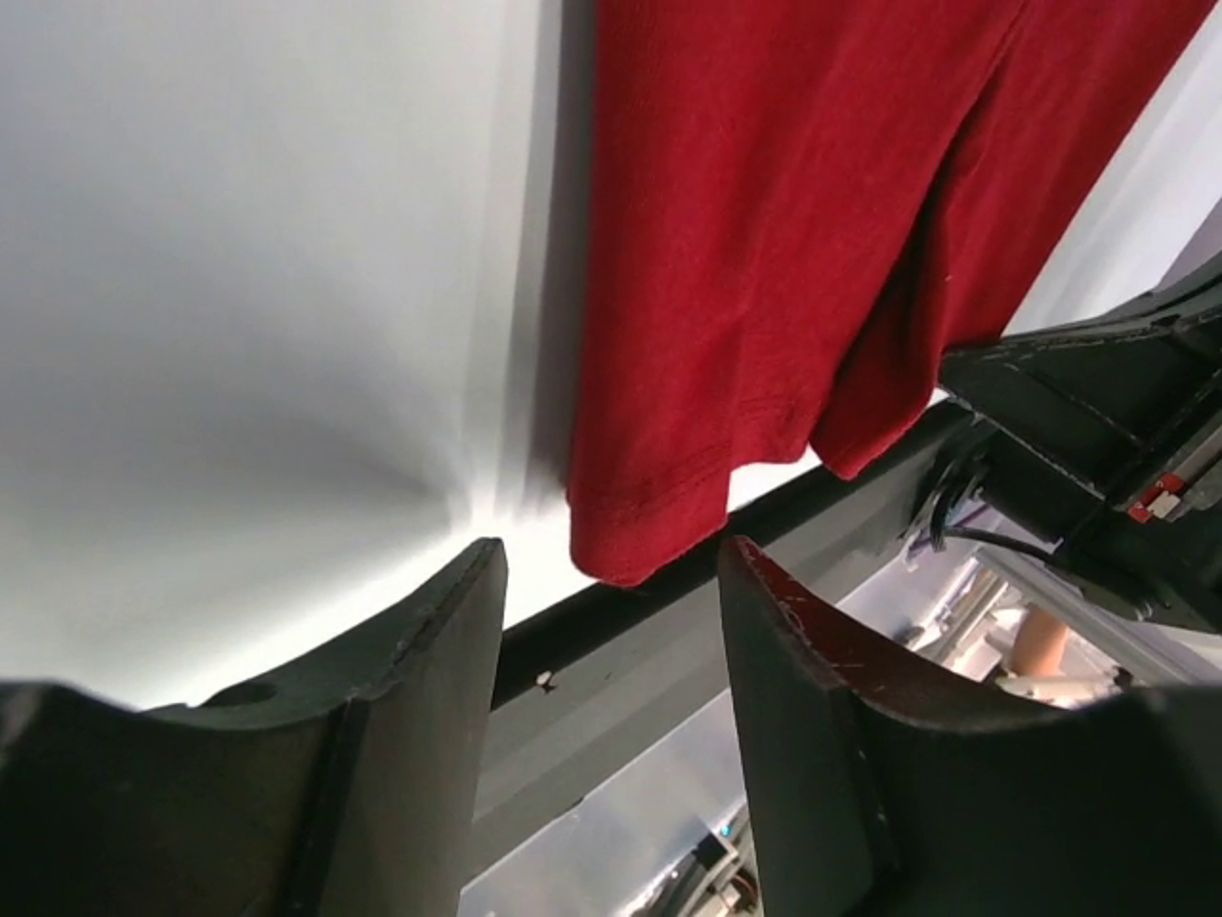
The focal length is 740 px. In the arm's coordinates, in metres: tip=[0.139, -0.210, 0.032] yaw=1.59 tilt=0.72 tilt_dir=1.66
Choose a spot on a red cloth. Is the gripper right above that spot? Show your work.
Red cloth: pixel (842, 182)
Where the gripper would land: (570, 510)
Offset right in the picture ≈ 0.085 m
Offset up in the picture ≈ 0.040 m
Picture right, in the arm's axes = (cos(yaw), sin(yaw)) = (cos(1.59), sin(1.59)) = (-0.019, 1.000)
Picture up, in the arm's axes = (-sin(yaw), cos(yaw)) = (-1.000, -0.019)
Move = offset right * picture right + offset up * picture up = 0.085 * (-0.019, 1.000) + 0.040 * (-1.000, -0.019) = (-0.042, 0.084) m
Target = tip + move = (0.139, -0.210) + (-0.042, 0.084) = (0.097, -0.126) m
Distance to move = sqrt((-0.042)^2 + 0.084^2) = 0.094 m
Lined up (within 0.02 m)? 0.094 >= 0.02, so no
